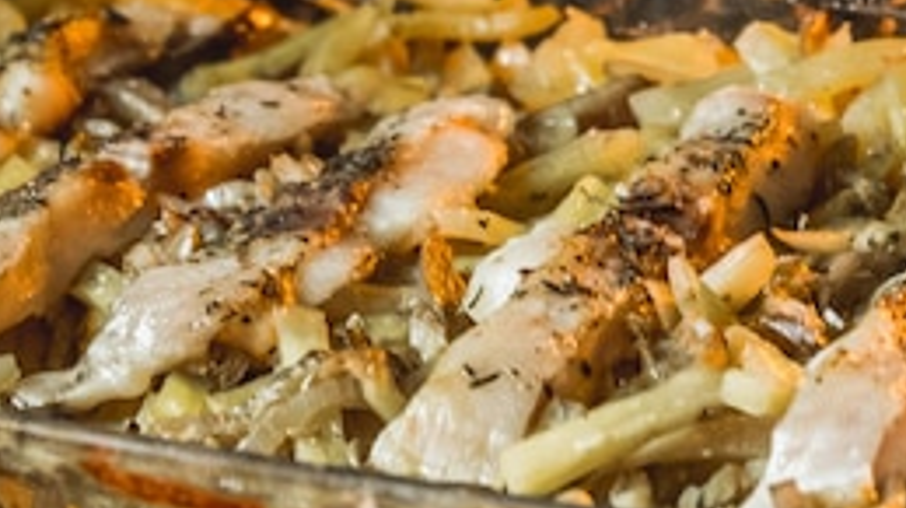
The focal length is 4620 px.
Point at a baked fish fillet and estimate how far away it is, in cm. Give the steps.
Location: (288, 250)
Edge pixels: (22, 404), (512, 113)
Span in the image = √((512 - 22)² + (404 - 113)²) = 570 px
Actual span ≈ 10.5 cm
Distance from the camera = focal length · actual span / span in the image = 4620 · 10.5 / 570 = 85.1 cm
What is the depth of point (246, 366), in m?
0.829
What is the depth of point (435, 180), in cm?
87.7
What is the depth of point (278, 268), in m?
0.841
